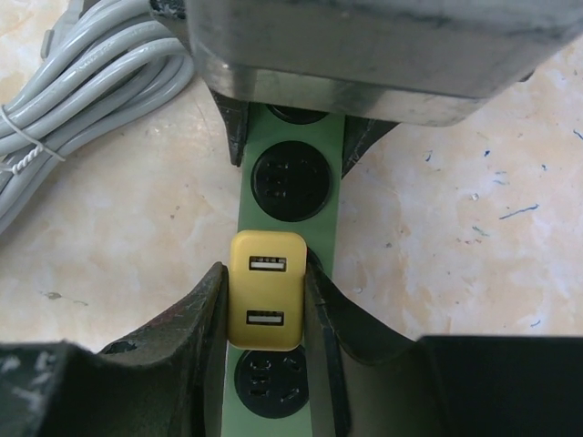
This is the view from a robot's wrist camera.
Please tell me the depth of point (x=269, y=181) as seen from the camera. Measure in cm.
Its depth is about 17.5 cm.
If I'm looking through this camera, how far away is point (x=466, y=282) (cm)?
Around 22.6 cm.
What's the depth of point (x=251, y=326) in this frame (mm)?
I'd say 130 mm.
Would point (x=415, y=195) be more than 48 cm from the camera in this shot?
no
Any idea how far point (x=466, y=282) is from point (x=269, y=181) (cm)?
I get 13.2 cm.
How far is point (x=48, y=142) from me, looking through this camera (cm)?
Roughly 17.8 cm.
